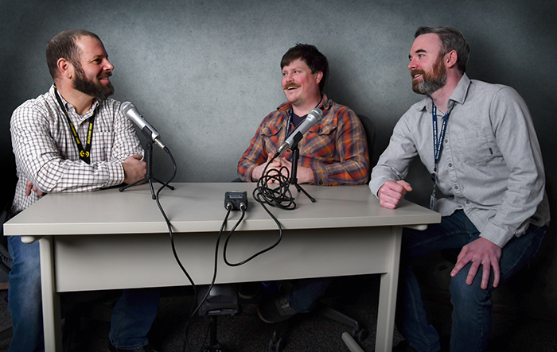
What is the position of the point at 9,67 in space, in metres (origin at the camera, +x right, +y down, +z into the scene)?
(-1.54, -0.63, 2.04)

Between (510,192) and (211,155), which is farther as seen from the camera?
(211,155)

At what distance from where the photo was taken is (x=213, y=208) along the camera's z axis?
1042 millimetres

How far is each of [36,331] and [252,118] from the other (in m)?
1.61

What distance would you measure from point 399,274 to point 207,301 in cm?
80

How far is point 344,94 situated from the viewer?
2.41m

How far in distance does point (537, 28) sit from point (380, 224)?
2100mm

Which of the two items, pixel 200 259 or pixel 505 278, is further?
pixel 505 278

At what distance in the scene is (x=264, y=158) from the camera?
6.92 feet

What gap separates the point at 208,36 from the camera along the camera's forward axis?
7.32 feet

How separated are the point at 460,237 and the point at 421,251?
16 cm

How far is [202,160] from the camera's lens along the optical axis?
2373 millimetres

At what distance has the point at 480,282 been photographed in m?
1.22

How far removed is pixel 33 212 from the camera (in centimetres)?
93

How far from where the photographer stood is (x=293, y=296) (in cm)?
161

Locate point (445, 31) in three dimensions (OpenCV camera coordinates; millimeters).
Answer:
(740, -643, 1581)

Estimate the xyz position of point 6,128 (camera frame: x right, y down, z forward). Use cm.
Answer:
(-158, -28, 207)

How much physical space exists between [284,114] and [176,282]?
128 centimetres

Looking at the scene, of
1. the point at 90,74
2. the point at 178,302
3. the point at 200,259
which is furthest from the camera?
the point at 178,302

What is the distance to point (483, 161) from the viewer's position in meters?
1.44

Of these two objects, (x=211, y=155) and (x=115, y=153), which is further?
(x=211, y=155)

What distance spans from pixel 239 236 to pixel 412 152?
1.00m

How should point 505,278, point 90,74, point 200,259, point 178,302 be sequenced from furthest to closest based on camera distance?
point 178,302 > point 90,74 > point 505,278 > point 200,259
